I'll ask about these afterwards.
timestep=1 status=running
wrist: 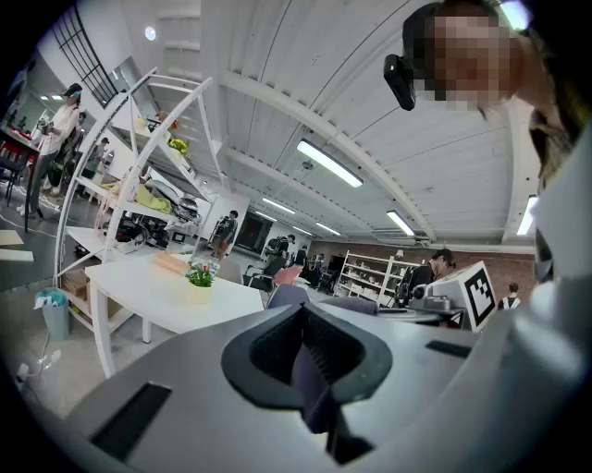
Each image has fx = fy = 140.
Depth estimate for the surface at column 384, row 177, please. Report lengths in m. It's about 2.01 m away.
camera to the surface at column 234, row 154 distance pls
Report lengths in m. Maybe 2.89 m.
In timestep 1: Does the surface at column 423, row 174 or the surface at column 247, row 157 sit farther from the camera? The surface at column 247, row 157 is the more distant one.
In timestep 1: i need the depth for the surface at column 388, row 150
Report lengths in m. Estimated at 1.63 m.
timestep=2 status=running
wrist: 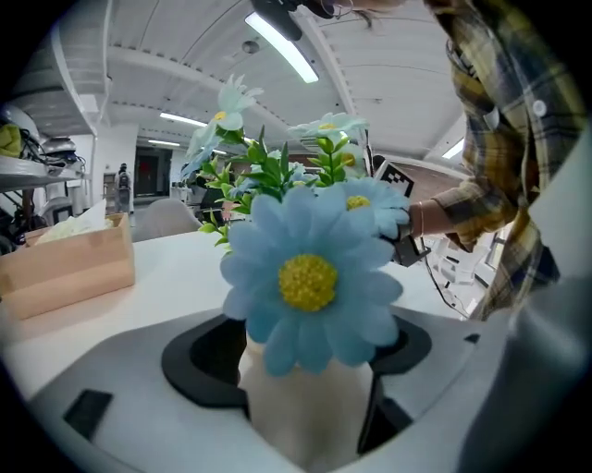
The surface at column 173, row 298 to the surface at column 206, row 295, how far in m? Just about 0.04 m.
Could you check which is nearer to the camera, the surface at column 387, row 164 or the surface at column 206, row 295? The surface at column 206, row 295, it seems.
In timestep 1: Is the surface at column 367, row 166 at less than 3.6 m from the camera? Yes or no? yes
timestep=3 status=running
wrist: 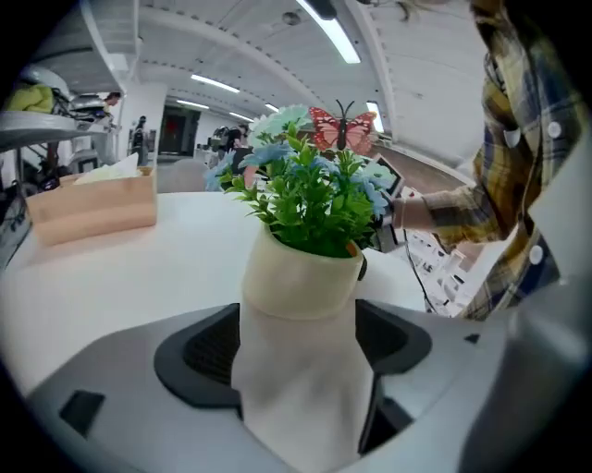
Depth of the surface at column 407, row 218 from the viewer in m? The camera is 0.21 m from the surface at column 407, row 218.
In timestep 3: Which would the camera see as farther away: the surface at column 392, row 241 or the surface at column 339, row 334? That's the surface at column 392, row 241.
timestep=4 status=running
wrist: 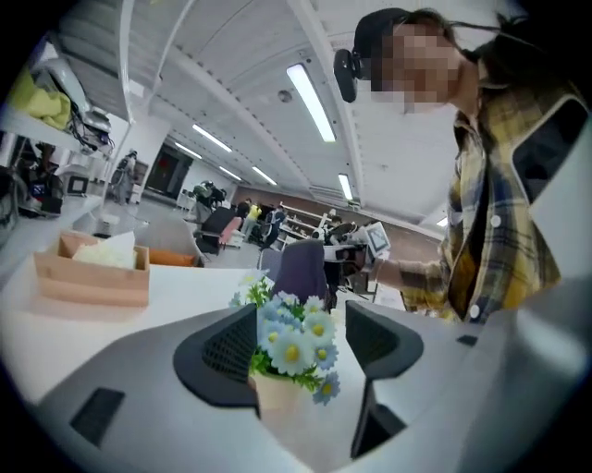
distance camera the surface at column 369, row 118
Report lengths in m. Around 1.51 m.
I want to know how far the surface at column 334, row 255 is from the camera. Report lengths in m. 0.27 m.
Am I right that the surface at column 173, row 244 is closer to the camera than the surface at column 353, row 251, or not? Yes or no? no
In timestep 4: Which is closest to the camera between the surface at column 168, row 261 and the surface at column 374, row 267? Going with the surface at column 374, row 267.
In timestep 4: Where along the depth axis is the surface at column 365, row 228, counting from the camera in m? 0.29 m, roughly.
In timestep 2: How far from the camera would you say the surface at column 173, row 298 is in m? It's about 0.13 m away.
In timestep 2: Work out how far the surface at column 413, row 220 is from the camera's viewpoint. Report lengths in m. It's 0.18 m away.
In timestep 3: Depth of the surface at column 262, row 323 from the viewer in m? The depth is 0.12 m.
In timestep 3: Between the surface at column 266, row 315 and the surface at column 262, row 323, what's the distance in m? My estimate is 0.01 m.
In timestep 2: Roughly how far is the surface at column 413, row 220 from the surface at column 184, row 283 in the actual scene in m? The distance is about 0.35 m.
